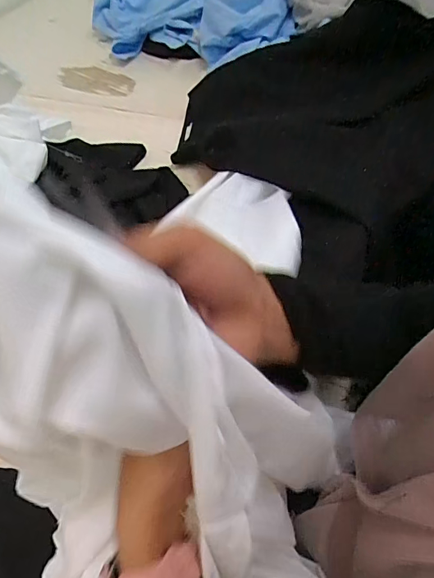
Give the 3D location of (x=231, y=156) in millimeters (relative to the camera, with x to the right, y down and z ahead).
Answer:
(28, -235, 773)

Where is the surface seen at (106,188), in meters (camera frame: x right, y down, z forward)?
(-0.157, -0.137, 0.596)

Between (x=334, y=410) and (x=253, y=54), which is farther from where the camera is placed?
(x=253, y=54)

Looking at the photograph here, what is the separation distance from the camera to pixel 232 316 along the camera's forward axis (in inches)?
8.00

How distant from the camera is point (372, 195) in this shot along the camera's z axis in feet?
2.653

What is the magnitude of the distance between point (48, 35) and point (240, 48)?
2.107 ft

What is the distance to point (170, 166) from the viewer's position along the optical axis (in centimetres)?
67.2

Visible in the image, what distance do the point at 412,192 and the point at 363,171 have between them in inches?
4.12

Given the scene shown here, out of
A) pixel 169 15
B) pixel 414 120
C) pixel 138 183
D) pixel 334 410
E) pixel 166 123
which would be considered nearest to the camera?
pixel 334 410

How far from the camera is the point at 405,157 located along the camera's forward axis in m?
0.769

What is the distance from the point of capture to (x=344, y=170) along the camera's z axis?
792 millimetres

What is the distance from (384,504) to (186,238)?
0.734ft

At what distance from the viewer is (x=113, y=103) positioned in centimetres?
86.6

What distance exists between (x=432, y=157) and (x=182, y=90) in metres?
0.502

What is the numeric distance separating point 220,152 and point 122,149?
0.168m

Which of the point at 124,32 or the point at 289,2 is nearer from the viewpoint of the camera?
the point at 289,2

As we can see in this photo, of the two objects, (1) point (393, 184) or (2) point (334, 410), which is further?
(1) point (393, 184)

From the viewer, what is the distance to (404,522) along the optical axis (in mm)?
227

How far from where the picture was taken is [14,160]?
1.964ft

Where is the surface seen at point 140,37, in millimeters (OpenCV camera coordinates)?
(-167, -540, 960)

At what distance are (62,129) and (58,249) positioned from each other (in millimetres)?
689

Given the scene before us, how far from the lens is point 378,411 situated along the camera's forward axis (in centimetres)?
34.0

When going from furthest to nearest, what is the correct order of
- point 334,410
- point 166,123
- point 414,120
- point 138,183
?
1. point 166,123
2. point 414,120
3. point 138,183
4. point 334,410
